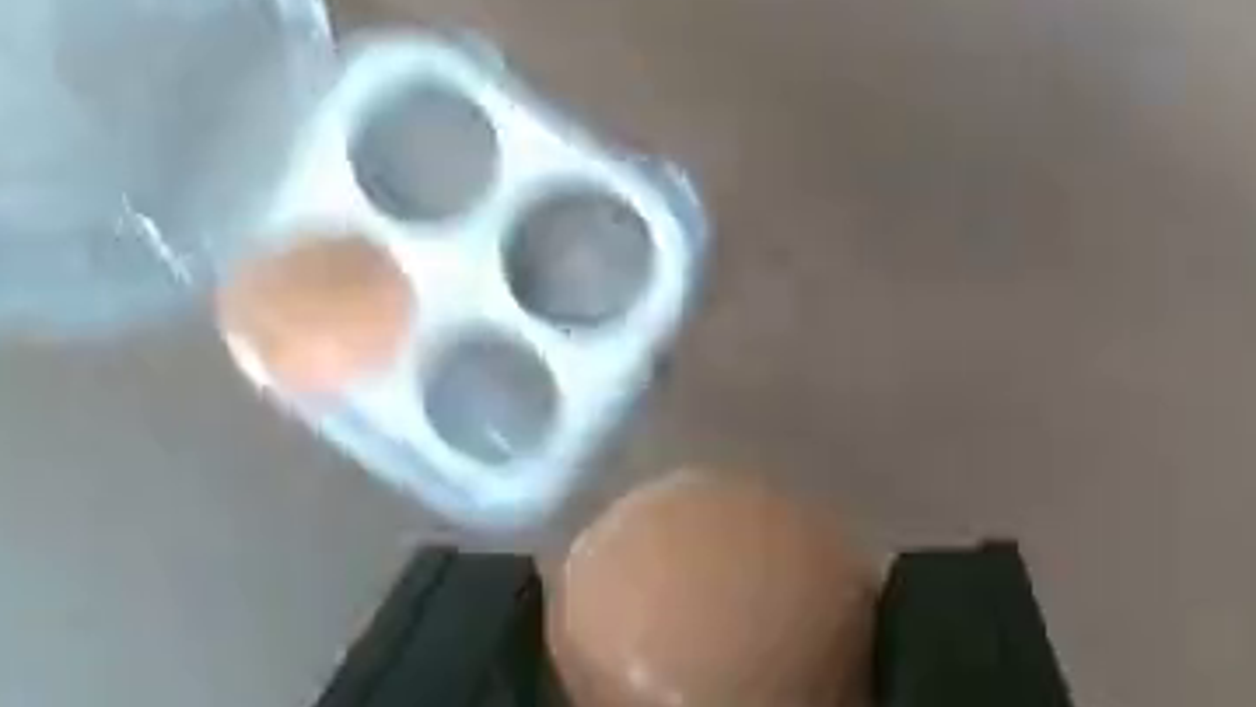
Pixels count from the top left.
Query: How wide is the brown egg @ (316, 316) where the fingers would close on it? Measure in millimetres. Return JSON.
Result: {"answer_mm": 43}
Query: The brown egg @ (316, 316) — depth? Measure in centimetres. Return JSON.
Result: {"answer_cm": 32.8}
